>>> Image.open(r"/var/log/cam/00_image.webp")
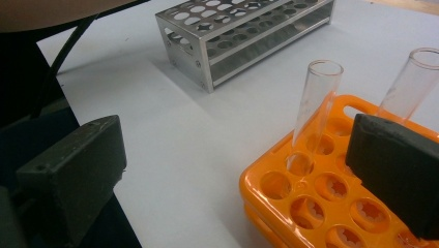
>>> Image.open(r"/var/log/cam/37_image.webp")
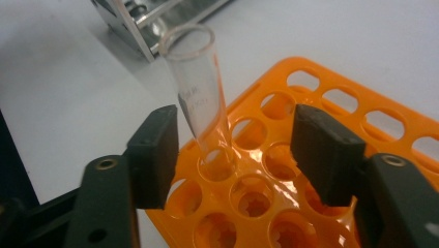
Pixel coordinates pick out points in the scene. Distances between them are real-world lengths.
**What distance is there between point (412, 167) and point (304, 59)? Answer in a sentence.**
The real-world distance between point (412, 167) and point (304, 59) is approximately 8.8 centimetres.

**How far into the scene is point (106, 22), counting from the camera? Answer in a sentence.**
The distance between the lens and point (106, 22) is 26.1 centimetres.

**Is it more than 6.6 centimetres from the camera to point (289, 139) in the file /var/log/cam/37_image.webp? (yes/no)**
Yes

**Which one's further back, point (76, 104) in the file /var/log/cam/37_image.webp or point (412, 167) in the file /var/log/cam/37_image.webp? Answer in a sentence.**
Seen from the camera, of point (76, 104) in the file /var/log/cam/37_image.webp and point (412, 167) in the file /var/log/cam/37_image.webp the further one is point (76, 104) in the file /var/log/cam/37_image.webp.

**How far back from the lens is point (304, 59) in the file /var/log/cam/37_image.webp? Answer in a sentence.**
The z-distance from the camera to point (304, 59) in the file /var/log/cam/37_image.webp is 13.5 centimetres.

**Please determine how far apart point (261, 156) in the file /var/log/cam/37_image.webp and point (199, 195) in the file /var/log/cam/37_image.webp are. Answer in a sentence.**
A straight line from point (261, 156) in the file /var/log/cam/37_image.webp to point (199, 195) in the file /var/log/cam/37_image.webp would be 3.5 centimetres long.

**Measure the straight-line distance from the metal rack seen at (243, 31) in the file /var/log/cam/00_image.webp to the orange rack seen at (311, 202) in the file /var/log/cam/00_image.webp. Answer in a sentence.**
The real-world distance between the metal rack seen at (243, 31) in the file /var/log/cam/00_image.webp and the orange rack seen at (311, 202) in the file /var/log/cam/00_image.webp is approximately 21.2 centimetres.

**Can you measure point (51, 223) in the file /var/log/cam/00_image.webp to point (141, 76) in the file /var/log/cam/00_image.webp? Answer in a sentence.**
The direct distance between point (51, 223) in the file /var/log/cam/00_image.webp and point (141, 76) in the file /var/log/cam/00_image.webp works out to 29.0 centimetres.

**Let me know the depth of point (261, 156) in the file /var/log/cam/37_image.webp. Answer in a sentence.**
Point (261, 156) in the file /var/log/cam/37_image.webp has a depth from the camera of 10.7 centimetres.

